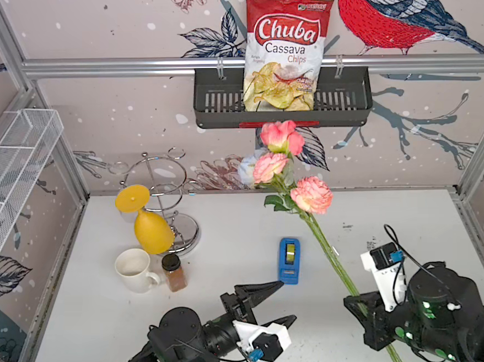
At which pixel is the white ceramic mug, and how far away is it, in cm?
(133, 265), 99.1 cm
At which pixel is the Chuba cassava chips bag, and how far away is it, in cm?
(283, 59), 86.3 cm
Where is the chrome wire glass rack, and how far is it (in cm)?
(163, 173), 122.5 cm
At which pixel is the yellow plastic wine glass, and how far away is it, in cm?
(152, 233), 92.1 cm
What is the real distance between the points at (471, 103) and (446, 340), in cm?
79.4
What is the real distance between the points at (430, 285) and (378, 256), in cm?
9.8
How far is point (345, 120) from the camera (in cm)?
93.7
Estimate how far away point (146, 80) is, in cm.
101.2
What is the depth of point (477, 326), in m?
0.476
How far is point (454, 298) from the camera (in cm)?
45.5
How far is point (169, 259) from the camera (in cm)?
96.2
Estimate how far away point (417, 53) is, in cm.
95.6
